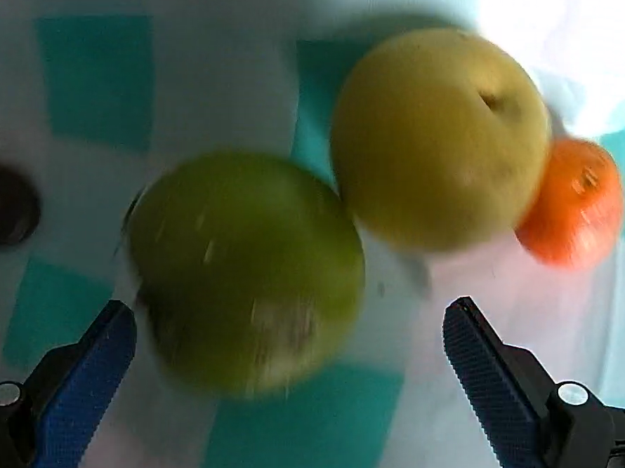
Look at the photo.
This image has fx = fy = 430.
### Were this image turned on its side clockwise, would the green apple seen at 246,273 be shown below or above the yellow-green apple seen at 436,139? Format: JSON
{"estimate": "above"}

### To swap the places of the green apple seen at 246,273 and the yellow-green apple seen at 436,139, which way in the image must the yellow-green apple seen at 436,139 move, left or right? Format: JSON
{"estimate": "left"}

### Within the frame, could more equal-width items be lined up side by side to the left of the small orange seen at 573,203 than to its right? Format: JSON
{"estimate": "yes"}

